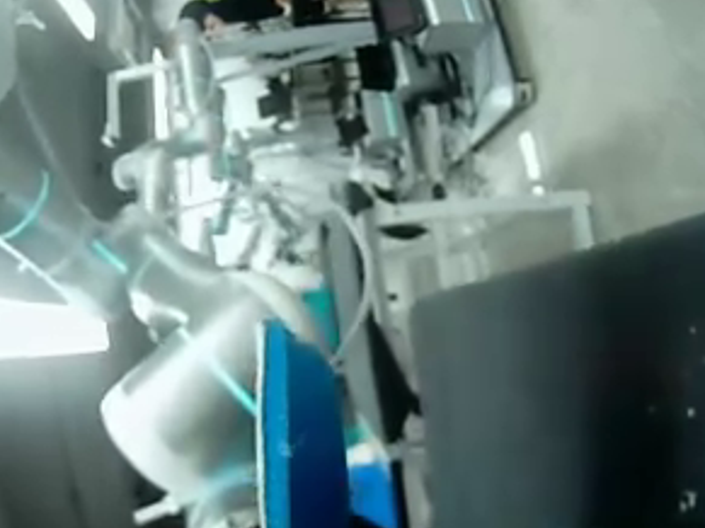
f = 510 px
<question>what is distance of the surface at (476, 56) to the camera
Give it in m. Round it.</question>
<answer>1.87 m.</answer>
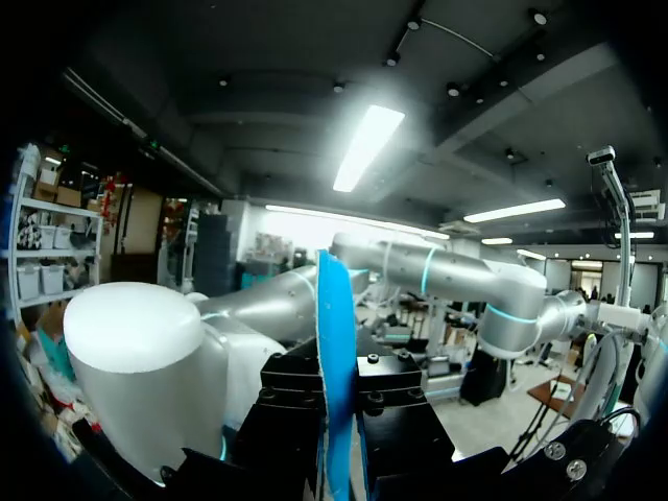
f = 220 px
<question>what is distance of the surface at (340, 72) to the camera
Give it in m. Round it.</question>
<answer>1.64 m.</answer>
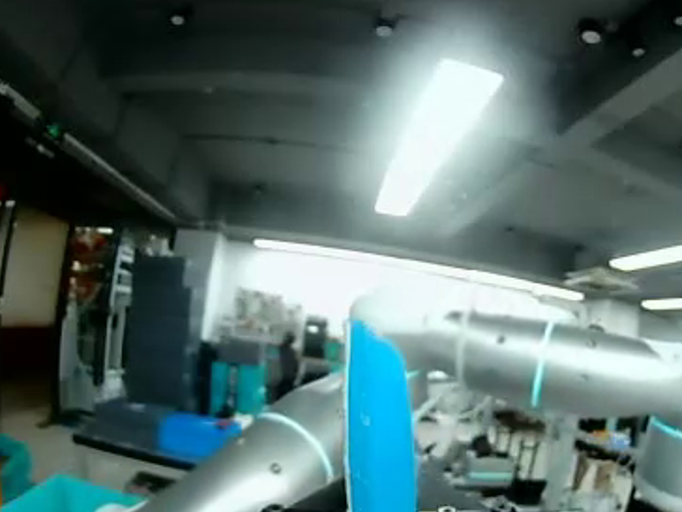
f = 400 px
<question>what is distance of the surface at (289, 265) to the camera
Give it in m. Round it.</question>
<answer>5.18 m.</answer>
